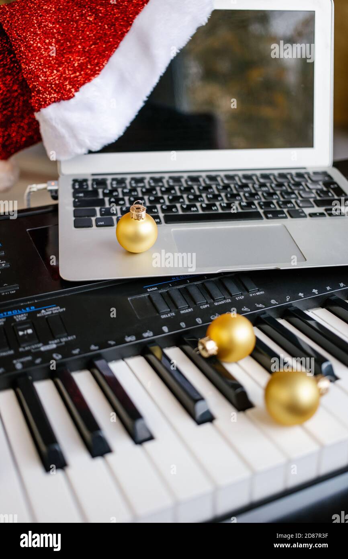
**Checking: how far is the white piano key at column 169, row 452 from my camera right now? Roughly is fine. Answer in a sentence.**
The camera sees the white piano key at column 169, row 452 at a depth of 0.49 metres.

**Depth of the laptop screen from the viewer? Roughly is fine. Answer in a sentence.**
Relative to the camera, the laptop screen sits at a depth of 0.77 metres.

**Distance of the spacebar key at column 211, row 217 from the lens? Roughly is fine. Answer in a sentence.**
The estimated depth of the spacebar key at column 211, row 217 from the camera is 0.68 metres.

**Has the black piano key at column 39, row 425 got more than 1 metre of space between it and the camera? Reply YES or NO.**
NO.

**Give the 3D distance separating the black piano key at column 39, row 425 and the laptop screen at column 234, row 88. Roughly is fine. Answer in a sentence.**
distance from the black piano key at column 39, row 425 to the laptop screen at column 234, row 88 is roughly 0.42 metres

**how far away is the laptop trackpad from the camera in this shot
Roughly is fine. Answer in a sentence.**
The range from the camera to the laptop trackpad is 0.65 metres.

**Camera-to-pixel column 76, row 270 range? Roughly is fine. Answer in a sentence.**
Along the camera's viewing axis, pixel column 76, row 270 is 0.61 metres out.

